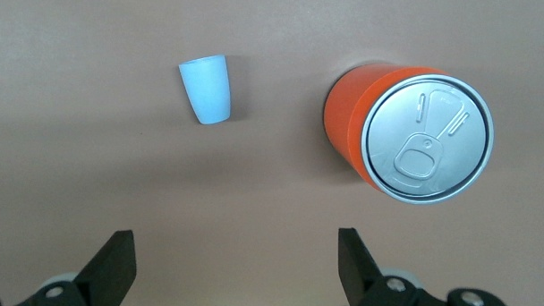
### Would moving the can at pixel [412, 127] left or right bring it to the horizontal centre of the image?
left

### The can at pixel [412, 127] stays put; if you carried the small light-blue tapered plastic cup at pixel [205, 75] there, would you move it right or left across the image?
right

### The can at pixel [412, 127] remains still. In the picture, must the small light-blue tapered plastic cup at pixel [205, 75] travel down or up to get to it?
down

